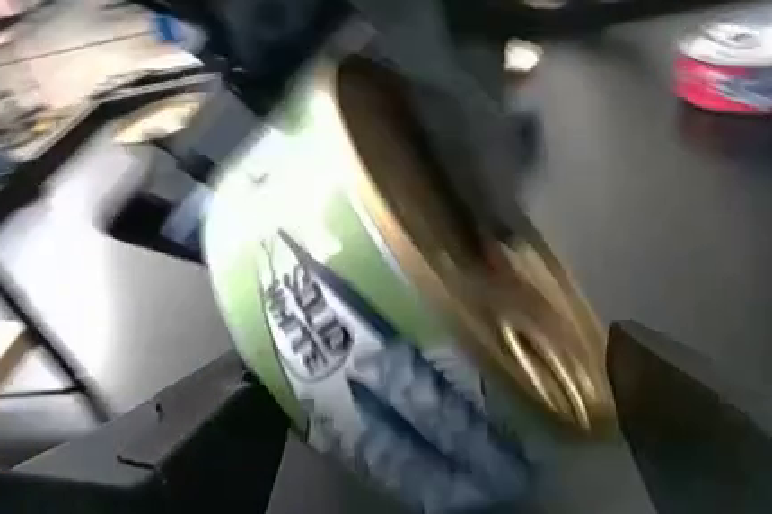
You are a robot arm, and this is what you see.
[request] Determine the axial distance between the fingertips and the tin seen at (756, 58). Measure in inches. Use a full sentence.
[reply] The along-axis distance from the fingertips to the tin seen at (756, 58) works out to 9.1 in.
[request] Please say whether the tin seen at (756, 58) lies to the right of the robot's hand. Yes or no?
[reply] yes
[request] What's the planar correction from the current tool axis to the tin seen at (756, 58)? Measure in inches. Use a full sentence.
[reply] In gripper coordinates, pointing the fingers straight at the tin seen at (756, 58) calls for a shift of 7.0 in to the right and 1.9 in up.
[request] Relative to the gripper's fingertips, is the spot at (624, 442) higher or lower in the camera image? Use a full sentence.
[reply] In the camera image, the spot at (624, 442) appears lower than the gripper's fingertips.
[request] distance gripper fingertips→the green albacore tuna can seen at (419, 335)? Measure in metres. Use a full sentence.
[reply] Measured at the fingertips, my distance to the green albacore tuna can seen at (419, 335) is 0.030 m.
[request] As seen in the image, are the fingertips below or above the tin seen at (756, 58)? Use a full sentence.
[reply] In the image, the fingertips are below the tin seen at (756, 58).
